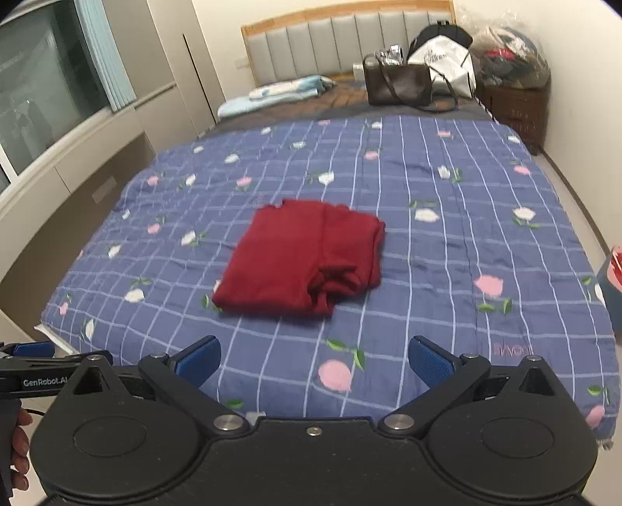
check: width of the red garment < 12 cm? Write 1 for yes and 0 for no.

0

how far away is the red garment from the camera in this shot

47 cm

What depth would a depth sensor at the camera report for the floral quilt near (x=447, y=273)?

45 cm

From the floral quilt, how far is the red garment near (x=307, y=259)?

24 cm

